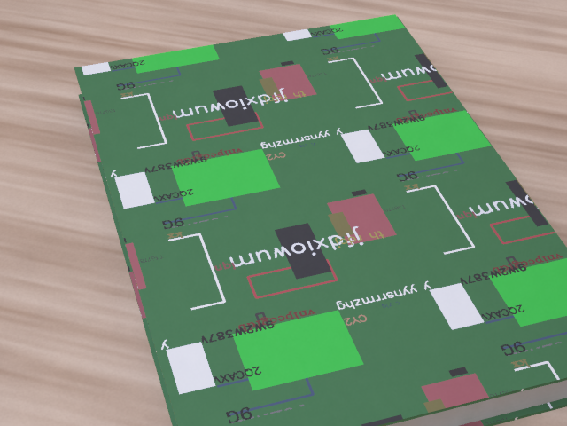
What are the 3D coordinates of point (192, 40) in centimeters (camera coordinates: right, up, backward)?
(-3.6, 6.7, -42.8)

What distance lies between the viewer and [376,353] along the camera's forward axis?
290 mm

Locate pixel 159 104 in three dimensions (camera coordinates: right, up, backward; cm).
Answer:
(-4.2, 3.7, -37.5)

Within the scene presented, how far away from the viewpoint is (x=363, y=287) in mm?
308

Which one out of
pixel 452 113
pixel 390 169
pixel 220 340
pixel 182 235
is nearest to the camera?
pixel 220 340

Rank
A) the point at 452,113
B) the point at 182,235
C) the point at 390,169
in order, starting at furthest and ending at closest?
1. the point at 452,113
2. the point at 390,169
3. the point at 182,235

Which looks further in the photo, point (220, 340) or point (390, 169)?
point (390, 169)

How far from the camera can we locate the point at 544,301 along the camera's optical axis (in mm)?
304

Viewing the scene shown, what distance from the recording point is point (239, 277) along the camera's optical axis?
1.022ft

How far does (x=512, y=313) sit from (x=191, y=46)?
7.23 inches

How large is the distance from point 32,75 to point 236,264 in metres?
0.141

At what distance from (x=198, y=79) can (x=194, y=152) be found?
1.63 inches

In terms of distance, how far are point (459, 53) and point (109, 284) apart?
0.567 feet

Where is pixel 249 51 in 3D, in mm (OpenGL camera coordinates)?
(-12, 59, -399)

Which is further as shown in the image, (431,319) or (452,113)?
(452,113)

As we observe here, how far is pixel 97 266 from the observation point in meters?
0.333

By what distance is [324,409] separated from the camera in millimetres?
276

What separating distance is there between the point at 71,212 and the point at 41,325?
0.049m

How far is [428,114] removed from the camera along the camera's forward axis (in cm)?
37.0

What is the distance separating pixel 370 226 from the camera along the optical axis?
327 millimetres

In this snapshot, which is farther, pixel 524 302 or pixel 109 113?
pixel 109 113

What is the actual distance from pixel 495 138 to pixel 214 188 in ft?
0.344

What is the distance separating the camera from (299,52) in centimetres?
39.9
